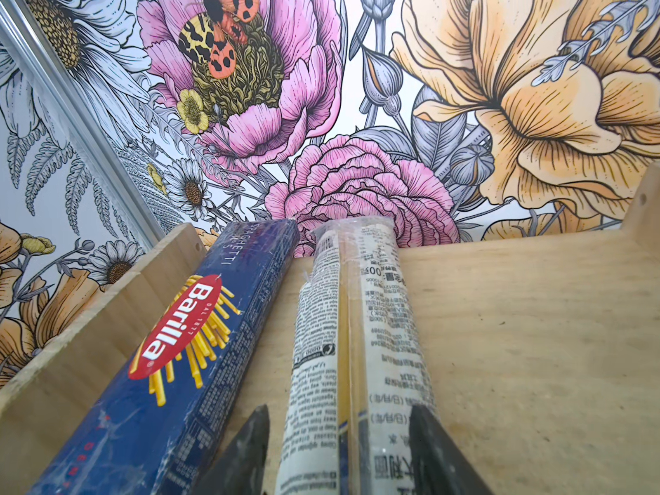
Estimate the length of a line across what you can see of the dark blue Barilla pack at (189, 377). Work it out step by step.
True size ≈ 6.4 cm
Edge pixels: (142, 342), (231, 409)
Size in the image = sqrt((231 - 142)^2 + (409 - 342)^2) = 111 px
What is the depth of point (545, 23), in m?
0.263
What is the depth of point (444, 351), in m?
0.171
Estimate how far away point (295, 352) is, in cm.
15.6
